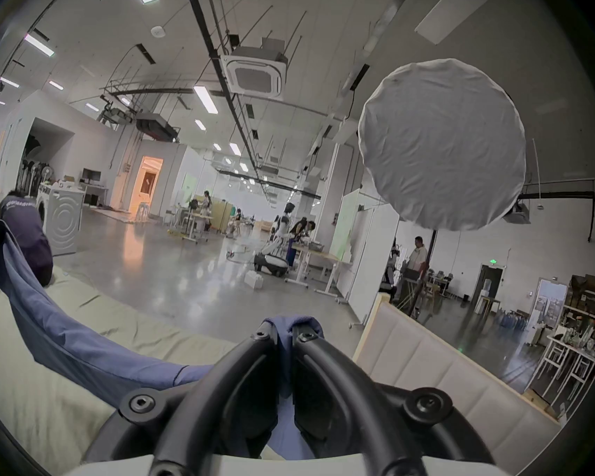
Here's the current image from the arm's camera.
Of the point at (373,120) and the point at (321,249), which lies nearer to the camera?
the point at (373,120)
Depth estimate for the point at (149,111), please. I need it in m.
4.64 metres
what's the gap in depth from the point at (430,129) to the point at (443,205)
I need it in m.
0.14 metres
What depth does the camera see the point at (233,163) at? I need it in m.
6.81 metres
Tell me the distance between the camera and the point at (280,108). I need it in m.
5.52 metres
